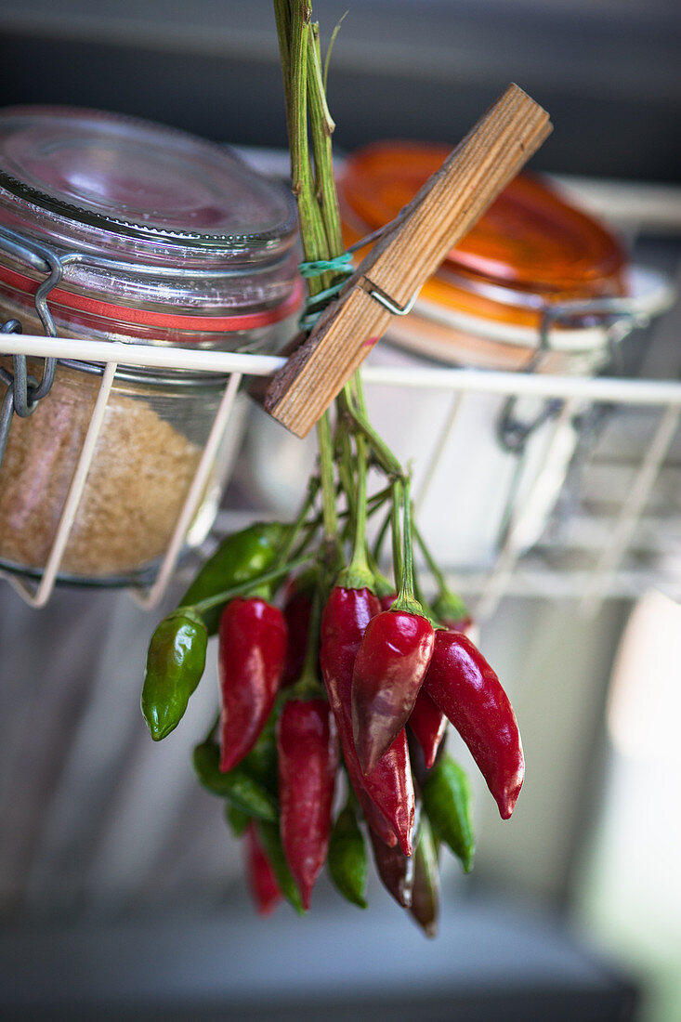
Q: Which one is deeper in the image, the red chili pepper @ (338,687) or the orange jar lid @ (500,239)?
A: The orange jar lid
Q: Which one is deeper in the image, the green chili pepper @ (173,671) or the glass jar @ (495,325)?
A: The glass jar
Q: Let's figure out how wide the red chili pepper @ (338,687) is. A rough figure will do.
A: Approximately 13 mm
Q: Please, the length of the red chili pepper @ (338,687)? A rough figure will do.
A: Approximately 53 mm
